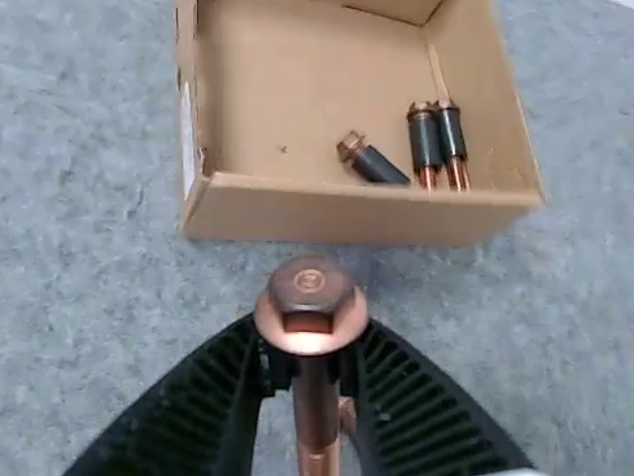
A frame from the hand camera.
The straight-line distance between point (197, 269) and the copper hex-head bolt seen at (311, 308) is 20.0cm.
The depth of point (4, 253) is 27.8cm.
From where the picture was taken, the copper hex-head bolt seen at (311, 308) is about 11.4cm away.
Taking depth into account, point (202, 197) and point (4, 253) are 9.9cm apart.
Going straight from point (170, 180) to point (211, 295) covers 6.8cm.
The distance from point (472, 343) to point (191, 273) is 16.5cm.
